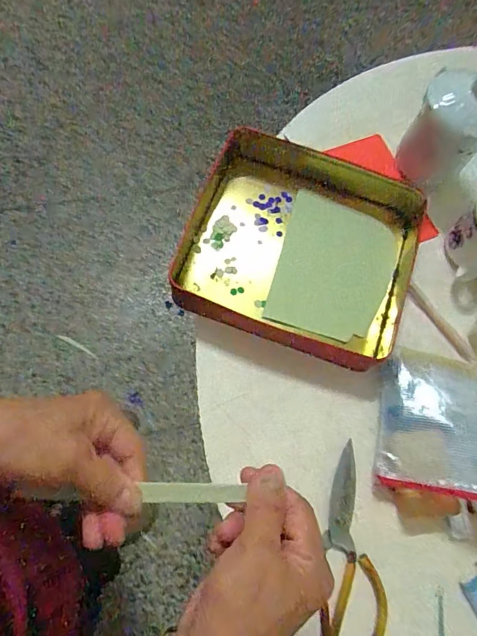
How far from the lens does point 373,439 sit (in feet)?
1.53

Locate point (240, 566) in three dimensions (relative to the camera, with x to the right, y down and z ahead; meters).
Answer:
(0.001, 0.139, 0.236)

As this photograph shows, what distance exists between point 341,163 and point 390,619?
20.13 inches

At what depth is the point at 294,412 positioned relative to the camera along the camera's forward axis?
48.7 cm

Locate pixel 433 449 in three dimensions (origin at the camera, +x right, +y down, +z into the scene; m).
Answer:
(0.203, 0.138, 0.441)

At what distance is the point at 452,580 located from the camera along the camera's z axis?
1.437 feet

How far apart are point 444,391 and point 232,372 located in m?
0.24

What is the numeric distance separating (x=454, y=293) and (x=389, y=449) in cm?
22.6

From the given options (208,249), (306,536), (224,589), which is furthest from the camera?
(208,249)

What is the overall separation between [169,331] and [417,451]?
0.953ft

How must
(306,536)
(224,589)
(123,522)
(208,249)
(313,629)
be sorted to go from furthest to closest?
(208,249)
(313,629)
(123,522)
(306,536)
(224,589)

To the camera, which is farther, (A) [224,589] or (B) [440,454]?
(B) [440,454]

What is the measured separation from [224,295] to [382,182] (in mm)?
250

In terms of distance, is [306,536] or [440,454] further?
[440,454]

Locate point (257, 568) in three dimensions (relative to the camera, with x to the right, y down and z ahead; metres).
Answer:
(0.011, 0.140, 0.235)

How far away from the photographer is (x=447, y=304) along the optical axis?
1.763ft

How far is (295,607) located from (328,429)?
259 mm

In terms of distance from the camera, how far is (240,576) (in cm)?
23.4

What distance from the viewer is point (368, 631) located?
0.41m

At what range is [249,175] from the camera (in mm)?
556

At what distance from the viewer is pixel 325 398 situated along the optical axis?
1.617 ft

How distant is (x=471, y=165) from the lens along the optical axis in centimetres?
54.9

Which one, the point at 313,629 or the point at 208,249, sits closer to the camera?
the point at 313,629
